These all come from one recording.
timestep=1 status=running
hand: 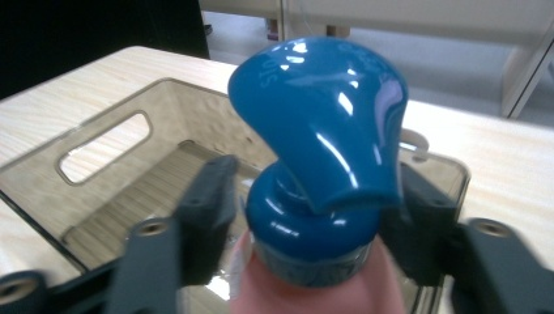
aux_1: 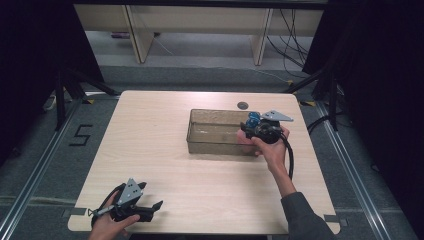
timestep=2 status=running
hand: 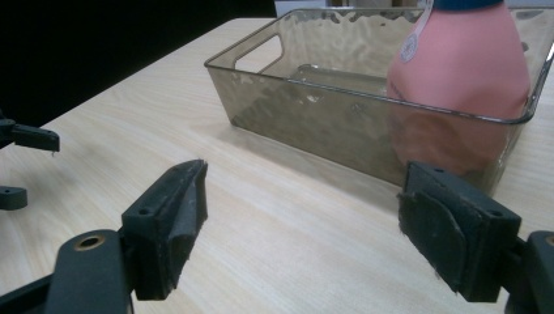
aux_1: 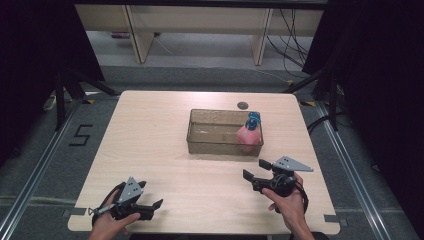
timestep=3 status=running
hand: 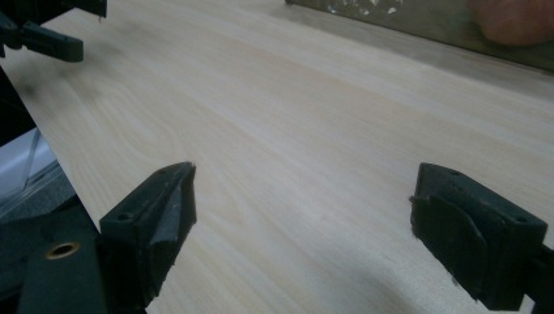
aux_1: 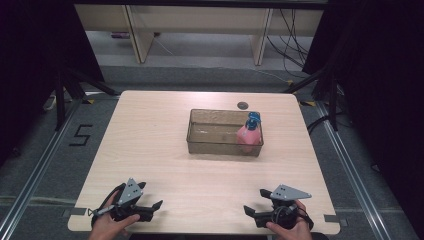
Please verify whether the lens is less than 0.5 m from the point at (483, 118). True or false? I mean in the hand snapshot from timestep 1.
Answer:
True.
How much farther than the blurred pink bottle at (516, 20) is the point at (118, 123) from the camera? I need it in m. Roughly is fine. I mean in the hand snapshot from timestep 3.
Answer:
0.07
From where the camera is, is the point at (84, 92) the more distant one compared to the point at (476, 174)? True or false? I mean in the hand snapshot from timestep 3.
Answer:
True.
